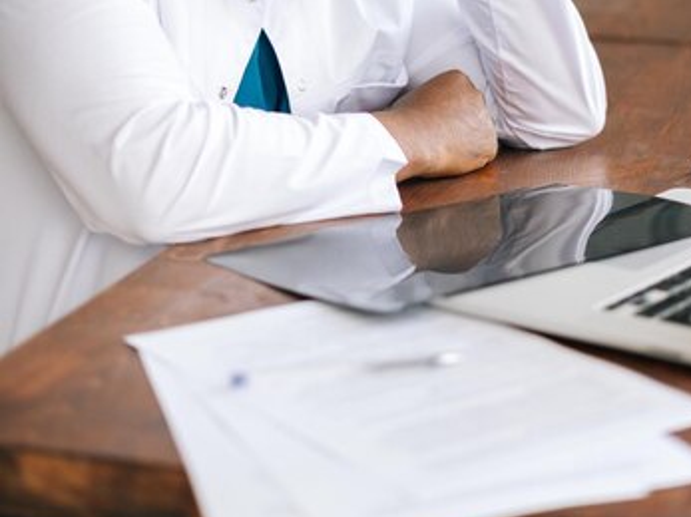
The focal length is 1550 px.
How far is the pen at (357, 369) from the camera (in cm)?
86.9
